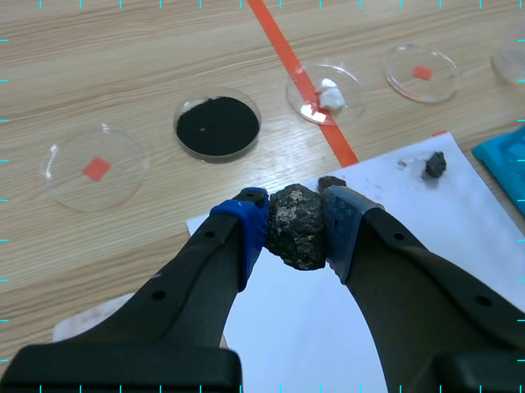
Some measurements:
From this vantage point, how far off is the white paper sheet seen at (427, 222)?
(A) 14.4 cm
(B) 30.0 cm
B
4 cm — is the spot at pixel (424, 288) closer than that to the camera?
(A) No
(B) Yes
A
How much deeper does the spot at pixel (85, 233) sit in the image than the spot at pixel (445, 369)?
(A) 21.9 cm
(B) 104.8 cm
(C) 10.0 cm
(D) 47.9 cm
A
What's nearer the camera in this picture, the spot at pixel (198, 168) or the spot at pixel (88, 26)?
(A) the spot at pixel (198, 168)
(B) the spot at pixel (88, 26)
A
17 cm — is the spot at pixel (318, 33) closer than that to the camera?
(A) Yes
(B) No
B
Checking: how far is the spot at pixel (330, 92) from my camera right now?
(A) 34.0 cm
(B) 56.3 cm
A
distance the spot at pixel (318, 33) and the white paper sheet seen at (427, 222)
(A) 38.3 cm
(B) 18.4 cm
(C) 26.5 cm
C
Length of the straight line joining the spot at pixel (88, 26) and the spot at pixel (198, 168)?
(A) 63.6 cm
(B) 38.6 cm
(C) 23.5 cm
C
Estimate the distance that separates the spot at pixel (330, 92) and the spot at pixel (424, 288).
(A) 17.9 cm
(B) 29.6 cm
B
